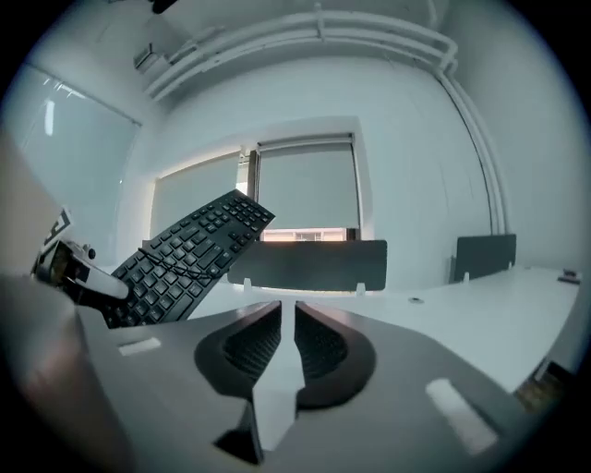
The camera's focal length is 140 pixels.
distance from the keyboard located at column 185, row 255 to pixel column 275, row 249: 471 millimeters
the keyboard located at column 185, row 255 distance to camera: 170 millimeters
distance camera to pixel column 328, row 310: 89 millimeters
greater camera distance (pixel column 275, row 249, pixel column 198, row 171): pixel column 198, row 171
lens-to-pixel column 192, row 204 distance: 995 millimeters
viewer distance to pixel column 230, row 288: 650 millimeters
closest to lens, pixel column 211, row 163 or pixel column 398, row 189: pixel column 398, row 189
